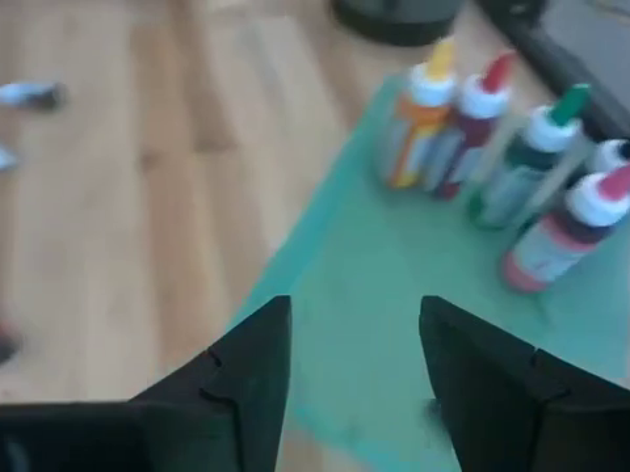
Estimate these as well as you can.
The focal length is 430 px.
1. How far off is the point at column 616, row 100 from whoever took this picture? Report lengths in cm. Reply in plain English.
The depth is 47.8 centimeters.
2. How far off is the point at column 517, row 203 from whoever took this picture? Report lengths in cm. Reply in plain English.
The depth is 30.3 centimeters.
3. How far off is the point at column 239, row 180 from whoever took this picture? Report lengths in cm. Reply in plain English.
The depth is 33.6 centimeters.
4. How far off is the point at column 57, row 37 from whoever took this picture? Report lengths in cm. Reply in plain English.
The depth is 40.9 centimeters.
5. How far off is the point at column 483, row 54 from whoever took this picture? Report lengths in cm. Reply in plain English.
The depth is 46.0 centimeters.
